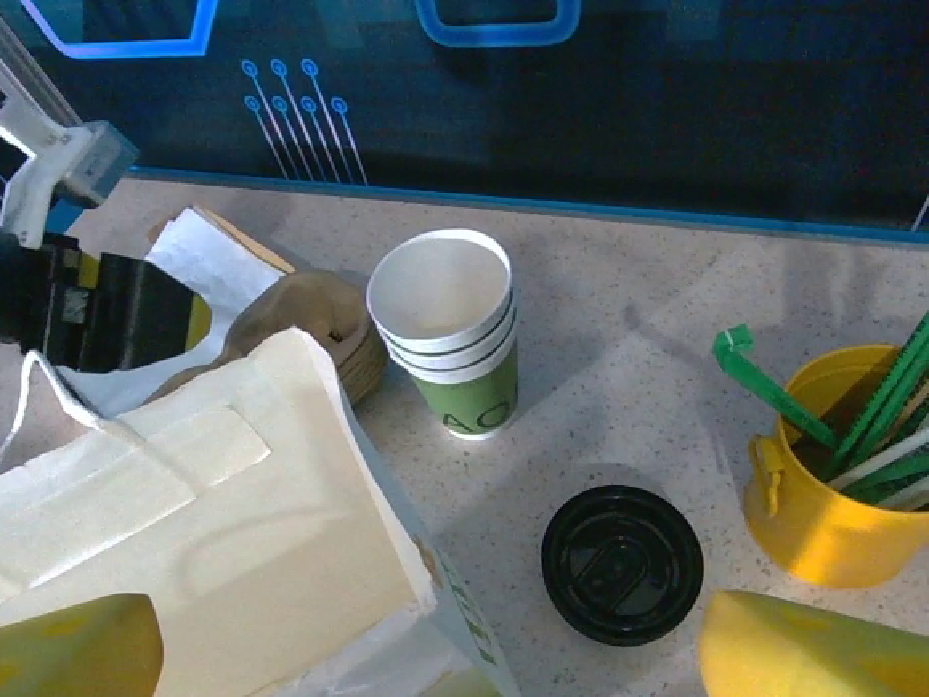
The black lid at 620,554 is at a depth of 14.9 inches.
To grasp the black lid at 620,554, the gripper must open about 3.5 inches.
